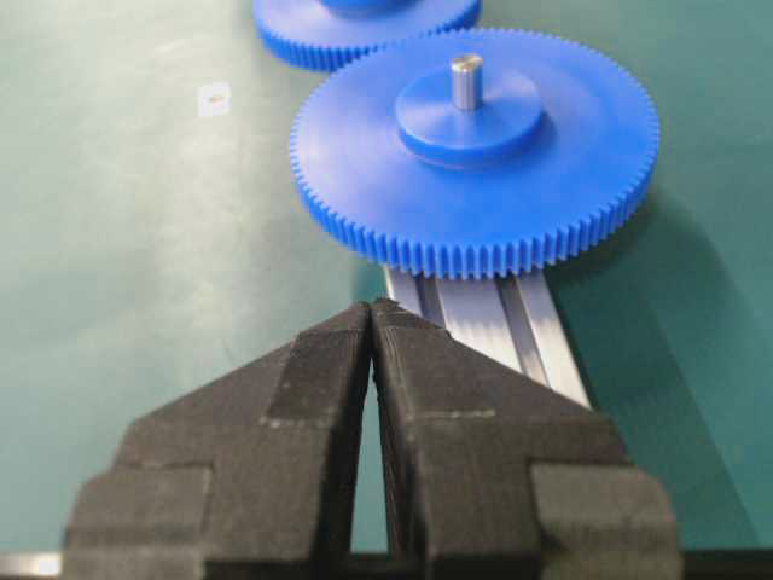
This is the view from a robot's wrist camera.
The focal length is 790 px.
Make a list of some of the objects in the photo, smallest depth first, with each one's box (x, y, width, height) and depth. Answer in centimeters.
silver metal shaft: [452, 53, 31, 58]; 30.2 cm
blue plastic gear: [290, 30, 369, 248]; 30.9 cm
aluminum rail: [385, 269, 206, 138]; 31.0 cm
small white square: [198, 82, 33, 35]; 45.6 cm

